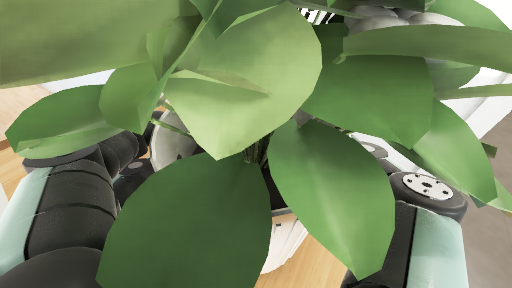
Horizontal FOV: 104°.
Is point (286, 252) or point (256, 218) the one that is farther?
point (286, 252)

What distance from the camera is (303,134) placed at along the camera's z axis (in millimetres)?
65

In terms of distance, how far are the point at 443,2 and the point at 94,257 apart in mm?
119

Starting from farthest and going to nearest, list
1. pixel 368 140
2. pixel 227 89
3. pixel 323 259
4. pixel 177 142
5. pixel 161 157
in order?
pixel 368 140
pixel 323 259
pixel 177 142
pixel 161 157
pixel 227 89

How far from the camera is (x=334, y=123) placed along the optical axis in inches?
1.64

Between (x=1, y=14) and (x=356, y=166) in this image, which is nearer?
(x=1, y=14)

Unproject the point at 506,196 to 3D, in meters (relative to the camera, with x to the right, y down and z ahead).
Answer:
(0.079, 0.016, 0.064)

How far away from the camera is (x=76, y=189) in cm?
6.0

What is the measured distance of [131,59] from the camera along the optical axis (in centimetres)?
3.9

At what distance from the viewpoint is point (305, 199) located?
0.145ft

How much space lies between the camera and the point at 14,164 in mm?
324

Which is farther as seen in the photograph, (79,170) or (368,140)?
(368,140)

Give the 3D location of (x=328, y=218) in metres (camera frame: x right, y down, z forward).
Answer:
(0.016, 0.016, 0.043)

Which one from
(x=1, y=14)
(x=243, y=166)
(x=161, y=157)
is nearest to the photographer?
(x=1, y=14)

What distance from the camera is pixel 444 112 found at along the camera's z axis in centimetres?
6.4

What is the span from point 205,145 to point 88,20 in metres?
0.021

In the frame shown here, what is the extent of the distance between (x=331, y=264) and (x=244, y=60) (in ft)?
0.851

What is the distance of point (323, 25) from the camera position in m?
0.064

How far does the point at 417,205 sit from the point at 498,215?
1872 mm

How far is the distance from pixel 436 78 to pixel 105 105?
0.345ft

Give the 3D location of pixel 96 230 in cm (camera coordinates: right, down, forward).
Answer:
(-4.0, 2.2, 5.0)

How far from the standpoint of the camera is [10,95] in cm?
116.9

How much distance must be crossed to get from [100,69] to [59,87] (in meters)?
1.435
